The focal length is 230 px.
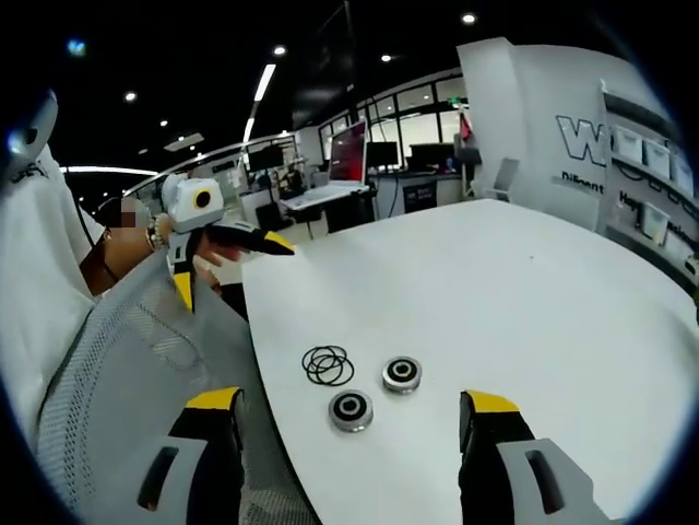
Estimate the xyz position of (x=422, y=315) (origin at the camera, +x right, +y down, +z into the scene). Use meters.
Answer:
(0.097, 0.052, 0.311)

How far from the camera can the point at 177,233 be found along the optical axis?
9.28 inches

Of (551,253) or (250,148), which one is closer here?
(551,253)

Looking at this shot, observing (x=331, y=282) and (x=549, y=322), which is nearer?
(x=549, y=322)

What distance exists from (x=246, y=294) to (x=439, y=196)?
2.068 metres

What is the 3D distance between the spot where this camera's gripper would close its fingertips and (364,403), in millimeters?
86

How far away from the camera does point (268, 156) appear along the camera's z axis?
2483 mm

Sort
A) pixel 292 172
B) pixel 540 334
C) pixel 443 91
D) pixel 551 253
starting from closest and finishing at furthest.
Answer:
pixel 540 334 → pixel 551 253 → pixel 443 91 → pixel 292 172

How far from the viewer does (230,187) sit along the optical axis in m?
3.658

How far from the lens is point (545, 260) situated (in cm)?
37.7

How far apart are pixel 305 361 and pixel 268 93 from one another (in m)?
4.185

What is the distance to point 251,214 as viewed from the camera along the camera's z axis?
9.505 feet

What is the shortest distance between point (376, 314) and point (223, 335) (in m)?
0.220

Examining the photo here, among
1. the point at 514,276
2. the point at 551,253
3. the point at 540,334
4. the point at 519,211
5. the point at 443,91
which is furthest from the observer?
the point at 443,91

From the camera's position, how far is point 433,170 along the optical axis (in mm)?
2026

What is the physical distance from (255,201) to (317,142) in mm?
2228

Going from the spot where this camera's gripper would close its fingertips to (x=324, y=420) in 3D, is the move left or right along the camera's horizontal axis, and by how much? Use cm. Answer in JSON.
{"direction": "left", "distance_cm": 3.1}

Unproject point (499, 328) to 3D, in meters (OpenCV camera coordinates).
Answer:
(0.196, 0.067, 0.259)

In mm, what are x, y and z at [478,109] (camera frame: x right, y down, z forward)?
(1218, -1621, 1543)

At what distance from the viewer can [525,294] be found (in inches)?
11.93

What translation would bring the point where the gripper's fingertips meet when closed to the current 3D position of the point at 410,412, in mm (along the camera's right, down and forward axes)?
(51, 68, 66)

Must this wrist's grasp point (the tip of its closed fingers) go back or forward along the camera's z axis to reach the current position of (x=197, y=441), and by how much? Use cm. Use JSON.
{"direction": "back", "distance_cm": 7.0}

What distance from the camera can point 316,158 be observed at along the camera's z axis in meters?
4.265

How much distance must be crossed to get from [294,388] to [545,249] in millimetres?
597

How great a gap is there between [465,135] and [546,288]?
2.246 m

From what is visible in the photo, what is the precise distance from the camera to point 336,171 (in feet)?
2.848
